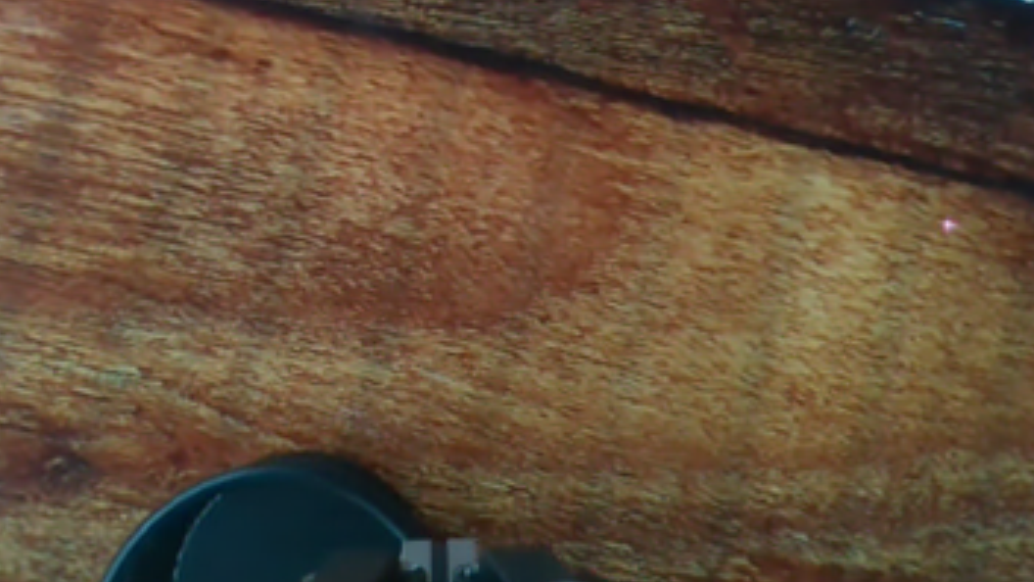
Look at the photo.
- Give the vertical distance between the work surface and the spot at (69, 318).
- 0.000 metres
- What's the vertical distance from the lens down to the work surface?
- 0.428 metres
